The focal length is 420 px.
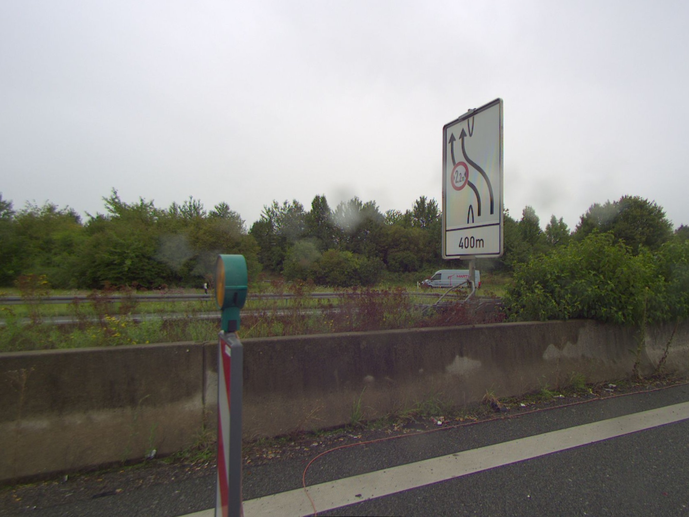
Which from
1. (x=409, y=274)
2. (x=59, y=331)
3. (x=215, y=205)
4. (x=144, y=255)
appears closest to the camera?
(x=59, y=331)

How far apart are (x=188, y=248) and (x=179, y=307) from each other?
47.1 feet

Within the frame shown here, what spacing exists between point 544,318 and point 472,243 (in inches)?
52.3

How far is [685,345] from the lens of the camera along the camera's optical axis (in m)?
6.36

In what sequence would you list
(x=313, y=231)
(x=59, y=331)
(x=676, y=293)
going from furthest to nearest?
(x=313, y=231)
(x=676, y=293)
(x=59, y=331)

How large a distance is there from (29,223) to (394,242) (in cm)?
4579

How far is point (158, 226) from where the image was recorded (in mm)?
32858

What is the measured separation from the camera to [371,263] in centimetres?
4032

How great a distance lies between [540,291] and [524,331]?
940 mm

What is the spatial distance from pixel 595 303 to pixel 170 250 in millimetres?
31675

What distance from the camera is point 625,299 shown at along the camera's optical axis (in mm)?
5536

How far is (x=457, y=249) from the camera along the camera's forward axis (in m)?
6.19

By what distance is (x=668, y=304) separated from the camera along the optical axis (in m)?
5.99

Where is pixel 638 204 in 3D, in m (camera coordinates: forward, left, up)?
(58.55, -41.49, 7.32)

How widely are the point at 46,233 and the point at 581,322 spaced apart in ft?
133

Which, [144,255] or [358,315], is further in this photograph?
[144,255]

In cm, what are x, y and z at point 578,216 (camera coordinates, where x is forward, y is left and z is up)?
(6376, -3579, 613)

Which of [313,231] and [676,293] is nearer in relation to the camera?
[676,293]

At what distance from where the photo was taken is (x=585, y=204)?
206 ft

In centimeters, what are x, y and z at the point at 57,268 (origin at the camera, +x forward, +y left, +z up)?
(3137, 2074, -66)

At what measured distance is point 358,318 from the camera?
4403 millimetres

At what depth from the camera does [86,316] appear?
449 centimetres

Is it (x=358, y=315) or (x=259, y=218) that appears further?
(x=259, y=218)
